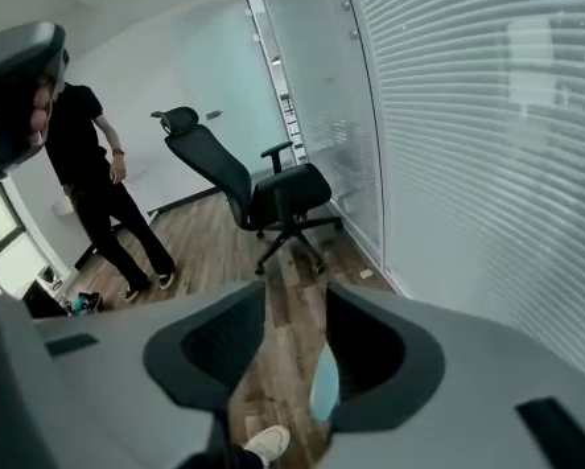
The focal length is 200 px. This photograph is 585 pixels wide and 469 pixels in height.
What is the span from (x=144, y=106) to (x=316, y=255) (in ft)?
8.511

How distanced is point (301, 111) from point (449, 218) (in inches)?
48.79

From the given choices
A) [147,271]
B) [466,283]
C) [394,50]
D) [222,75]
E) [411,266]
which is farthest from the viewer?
[222,75]

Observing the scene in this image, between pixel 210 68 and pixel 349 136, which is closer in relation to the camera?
pixel 349 136

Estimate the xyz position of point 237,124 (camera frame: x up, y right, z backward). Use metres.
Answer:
(1.313, -0.698, -2.130)

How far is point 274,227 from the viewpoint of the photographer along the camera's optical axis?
1.486 m

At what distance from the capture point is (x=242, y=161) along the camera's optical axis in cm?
240.6

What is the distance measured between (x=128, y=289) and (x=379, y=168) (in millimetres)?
1922

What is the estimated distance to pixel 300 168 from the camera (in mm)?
840

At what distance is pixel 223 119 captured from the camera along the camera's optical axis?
81.25 inches

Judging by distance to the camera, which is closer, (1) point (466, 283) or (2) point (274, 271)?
(1) point (466, 283)

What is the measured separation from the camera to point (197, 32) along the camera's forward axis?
141.1 cm

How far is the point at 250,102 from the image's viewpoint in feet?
6.602

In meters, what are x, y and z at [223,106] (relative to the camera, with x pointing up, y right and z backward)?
(1.491, -0.847, -1.976)

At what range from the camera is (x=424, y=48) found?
265mm

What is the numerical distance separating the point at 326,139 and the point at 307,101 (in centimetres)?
31.6

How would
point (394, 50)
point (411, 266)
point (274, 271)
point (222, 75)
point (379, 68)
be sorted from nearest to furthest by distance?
point (394, 50) < point (379, 68) < point (411, 266) < point (274, 271) < point (222, 75)

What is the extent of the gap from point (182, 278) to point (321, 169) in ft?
4.385

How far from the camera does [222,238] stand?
5.638ft

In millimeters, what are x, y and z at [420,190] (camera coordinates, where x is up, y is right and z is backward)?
(120, 397, -538)

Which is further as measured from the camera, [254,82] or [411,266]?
[254,82]

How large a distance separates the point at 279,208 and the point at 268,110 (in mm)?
1822

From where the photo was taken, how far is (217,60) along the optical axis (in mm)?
1654
